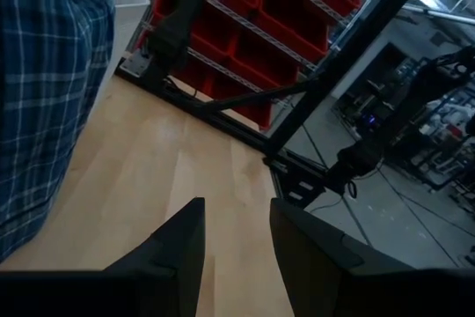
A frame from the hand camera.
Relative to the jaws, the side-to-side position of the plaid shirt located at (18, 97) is 14.2 centimeters left.
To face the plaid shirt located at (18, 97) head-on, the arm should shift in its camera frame up.
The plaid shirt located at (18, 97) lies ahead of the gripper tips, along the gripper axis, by 9.6 centimeters.
